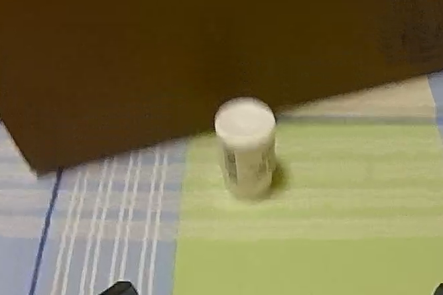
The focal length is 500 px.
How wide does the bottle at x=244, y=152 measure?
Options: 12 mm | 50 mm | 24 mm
24 mm
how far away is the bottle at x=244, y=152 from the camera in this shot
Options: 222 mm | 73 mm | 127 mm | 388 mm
222 mm
